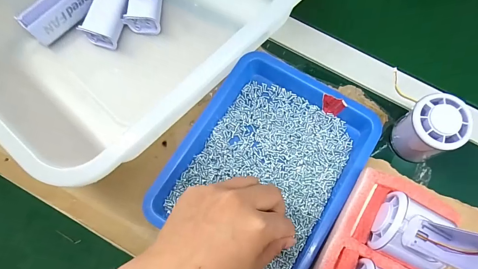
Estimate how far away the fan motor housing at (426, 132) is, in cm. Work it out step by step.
Edge pixels: (391, 129), (472, 129)
Physical size ≈ 8.6 cm
Size in the image = 472 − 391 = 81 px
Focal length ≈ 280 px
Depth = focal length × physical size ÷ size in the image = 280 × 8.6 ÷ 81 = 29.7 cm
